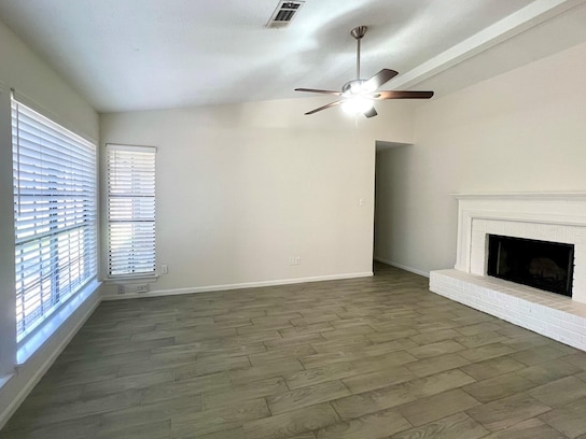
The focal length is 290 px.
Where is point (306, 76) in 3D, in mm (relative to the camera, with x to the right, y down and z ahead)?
(162, -1795, 3553)

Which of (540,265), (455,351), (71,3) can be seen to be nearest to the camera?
(71,3)

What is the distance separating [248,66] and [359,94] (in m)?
1.17

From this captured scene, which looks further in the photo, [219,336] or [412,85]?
[412,85]

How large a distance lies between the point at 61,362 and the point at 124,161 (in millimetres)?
2439

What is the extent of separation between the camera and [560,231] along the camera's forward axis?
3326 mm

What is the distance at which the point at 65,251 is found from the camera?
2783 millimetres

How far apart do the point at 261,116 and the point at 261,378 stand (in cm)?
348

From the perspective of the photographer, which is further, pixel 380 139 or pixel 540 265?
pixel 380 139

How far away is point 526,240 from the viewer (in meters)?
3.76

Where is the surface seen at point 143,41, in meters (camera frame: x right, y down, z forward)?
(-1.14, -1.36, 2.09)

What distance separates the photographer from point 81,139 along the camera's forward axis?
3.08 m

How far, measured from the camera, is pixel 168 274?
411cm

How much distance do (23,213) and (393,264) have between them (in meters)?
5.80

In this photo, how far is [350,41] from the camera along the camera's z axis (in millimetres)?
2736

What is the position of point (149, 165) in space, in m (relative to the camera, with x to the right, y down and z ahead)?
(-2.00, -0.76, 3.90)

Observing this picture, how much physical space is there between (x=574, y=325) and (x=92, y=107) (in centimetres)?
560

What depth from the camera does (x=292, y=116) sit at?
4.49 metres

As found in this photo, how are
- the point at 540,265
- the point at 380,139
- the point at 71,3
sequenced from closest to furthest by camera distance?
the point at 71,3 < the point at 540,265 < the point at 380,139

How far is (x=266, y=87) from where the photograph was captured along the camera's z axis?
3684 millimetres

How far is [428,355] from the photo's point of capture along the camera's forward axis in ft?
8.74

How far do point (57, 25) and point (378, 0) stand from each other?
2.22 m

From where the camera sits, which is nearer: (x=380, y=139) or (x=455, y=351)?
(x=455, y=351)
